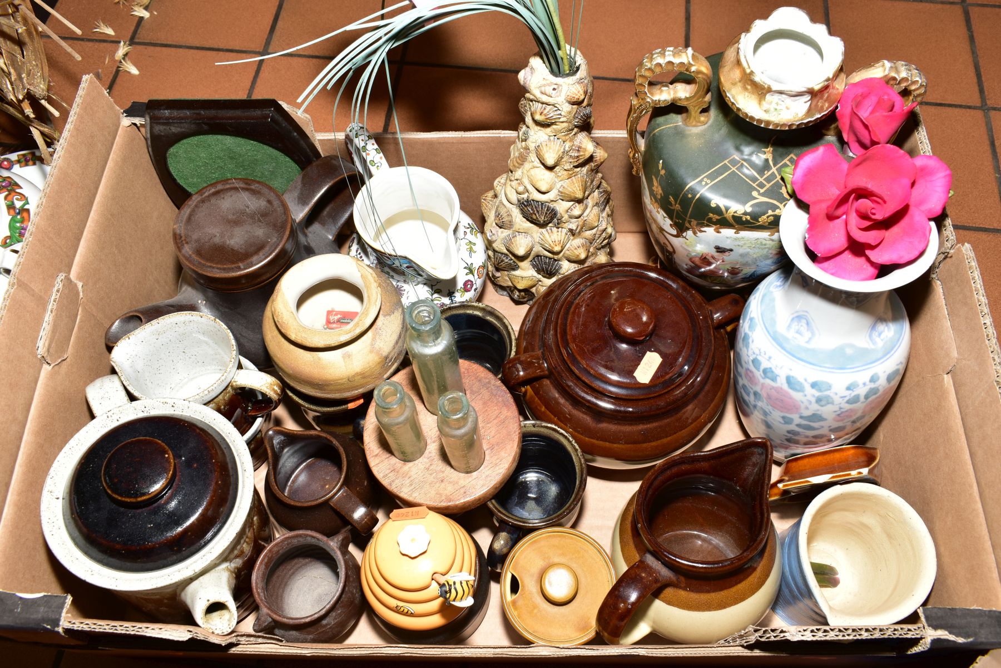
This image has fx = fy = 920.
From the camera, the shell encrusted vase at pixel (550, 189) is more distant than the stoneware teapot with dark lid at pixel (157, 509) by 0.123m.
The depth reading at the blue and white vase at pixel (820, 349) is 0.701m.
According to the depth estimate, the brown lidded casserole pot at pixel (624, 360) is 0.720m from the camera.
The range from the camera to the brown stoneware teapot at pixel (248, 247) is 0.742m.
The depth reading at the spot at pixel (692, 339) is 0.727m.
